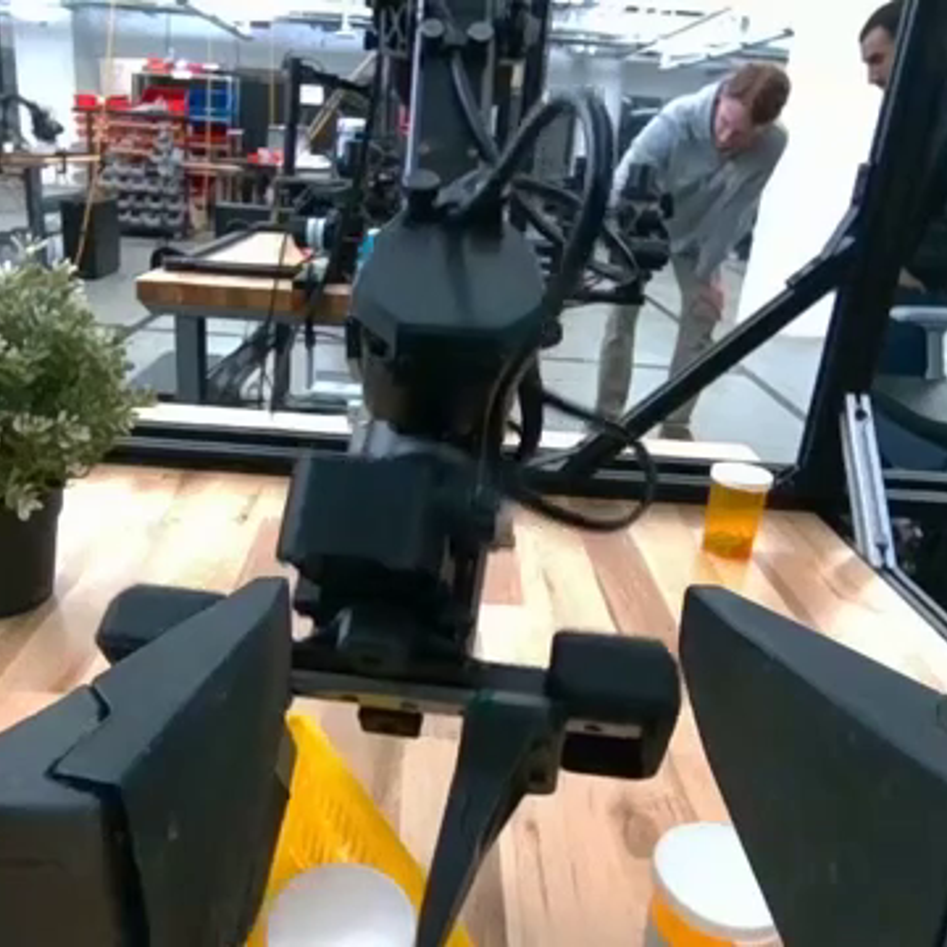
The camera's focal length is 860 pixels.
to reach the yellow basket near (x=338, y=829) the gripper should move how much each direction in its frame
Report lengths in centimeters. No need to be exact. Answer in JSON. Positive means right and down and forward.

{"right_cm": -4, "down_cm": 18, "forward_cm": 16}

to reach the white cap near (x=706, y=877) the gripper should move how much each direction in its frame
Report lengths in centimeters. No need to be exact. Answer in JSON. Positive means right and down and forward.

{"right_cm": 8, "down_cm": 16, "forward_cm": 12}

